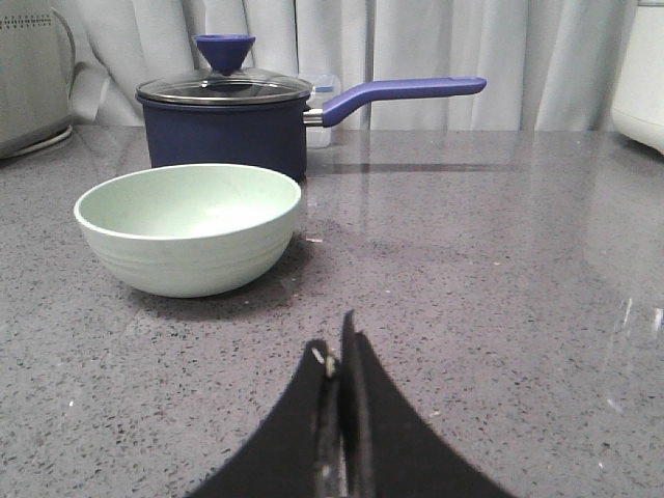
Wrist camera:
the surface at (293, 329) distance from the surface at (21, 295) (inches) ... 7
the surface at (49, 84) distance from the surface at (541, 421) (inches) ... 26
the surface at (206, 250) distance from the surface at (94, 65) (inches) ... 26
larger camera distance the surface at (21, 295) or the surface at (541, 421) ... surface at (21, 295)
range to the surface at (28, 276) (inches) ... 13
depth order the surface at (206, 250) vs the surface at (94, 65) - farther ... surface at (94, 65)
